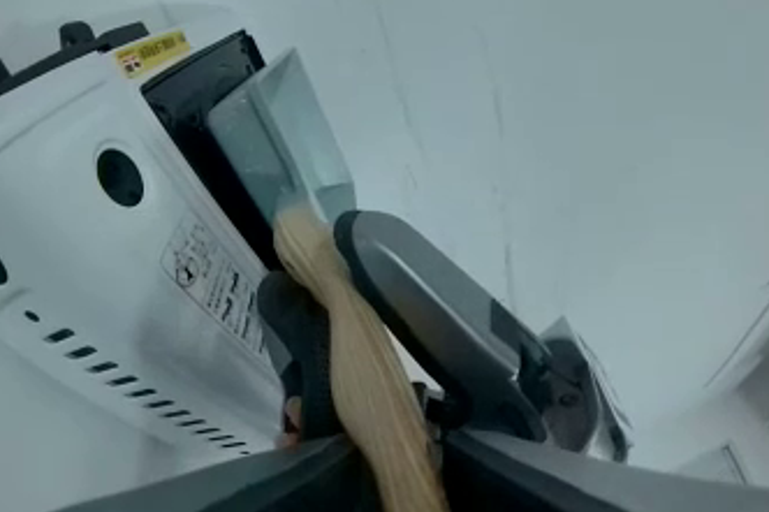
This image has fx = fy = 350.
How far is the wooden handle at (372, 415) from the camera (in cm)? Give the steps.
Physical span ≈ 2.2 cm
Edges: (343, 425), (416, 402)
Span in the image = √((416 − 343)² + (425 − 402)²) = 77 px
Distance from the camera = focal length × physical span / span in the image = 350 × 2.2 / 77 = 10.0 cm
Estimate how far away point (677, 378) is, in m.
1.151
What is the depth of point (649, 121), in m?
0.441
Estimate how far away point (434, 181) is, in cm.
47.1
